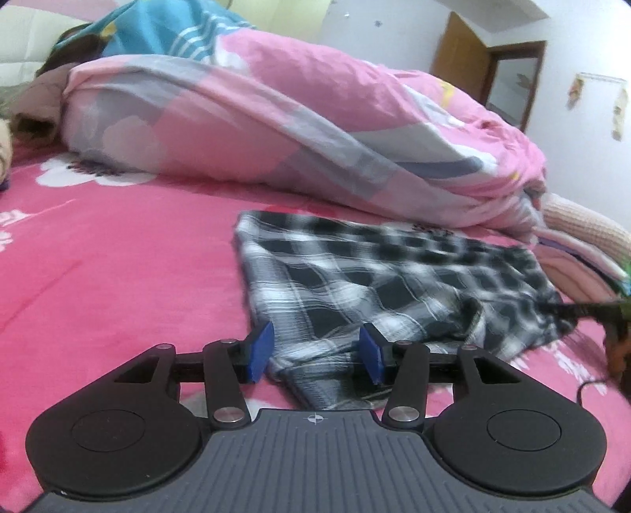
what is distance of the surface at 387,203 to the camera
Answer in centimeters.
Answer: 47.3 cm
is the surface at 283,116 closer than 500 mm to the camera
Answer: yes
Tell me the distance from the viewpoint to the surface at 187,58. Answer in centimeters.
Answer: 32.8 cm
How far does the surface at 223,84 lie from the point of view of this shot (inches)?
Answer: 13.3 in
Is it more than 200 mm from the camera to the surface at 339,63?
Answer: yes
